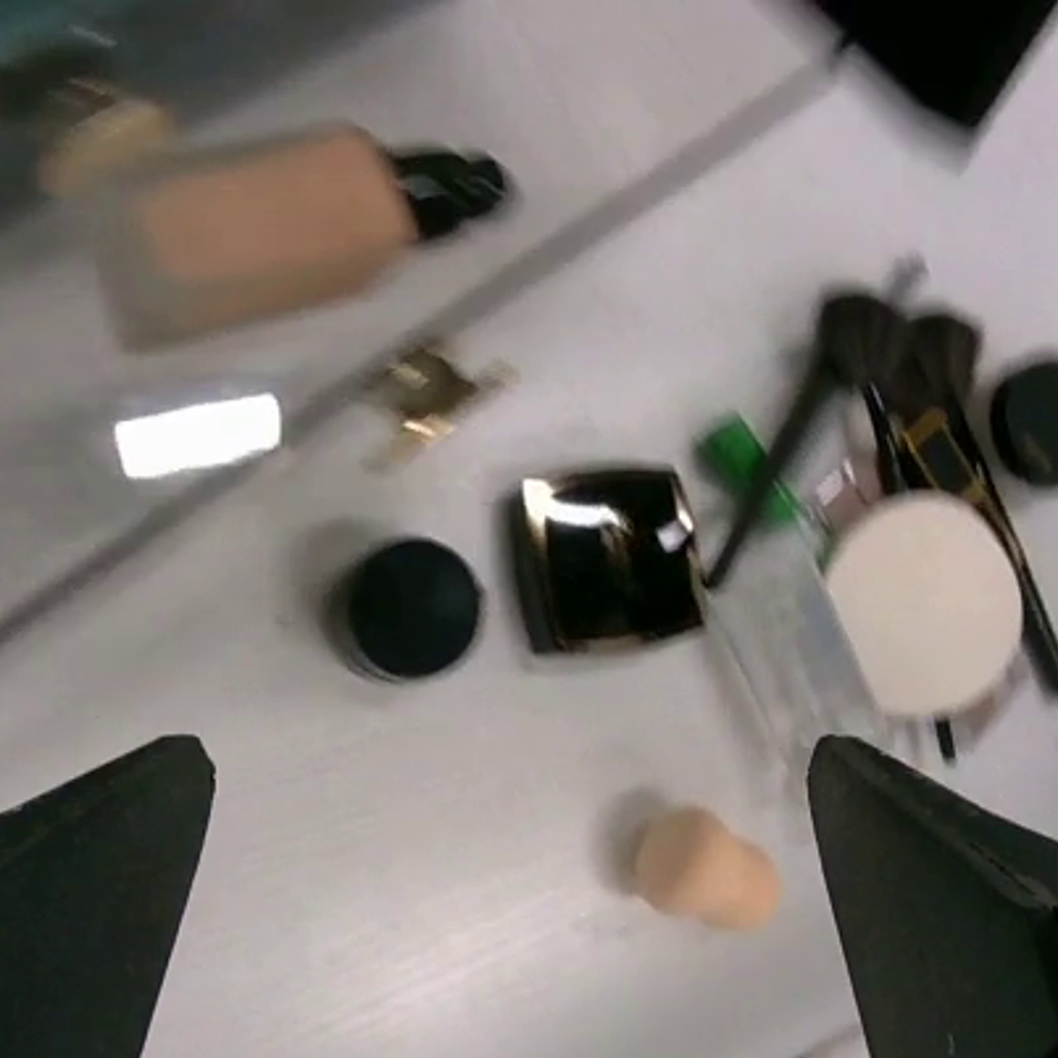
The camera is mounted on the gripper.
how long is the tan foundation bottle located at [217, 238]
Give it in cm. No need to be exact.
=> around 10 centimetres
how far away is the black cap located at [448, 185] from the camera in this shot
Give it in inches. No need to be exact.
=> around 10 inches
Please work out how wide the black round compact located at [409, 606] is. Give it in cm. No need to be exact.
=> around 5 centimetres
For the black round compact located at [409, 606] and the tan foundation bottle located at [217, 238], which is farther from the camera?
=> the black round compact
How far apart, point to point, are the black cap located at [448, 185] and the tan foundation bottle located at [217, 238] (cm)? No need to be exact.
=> around 6 centimetres
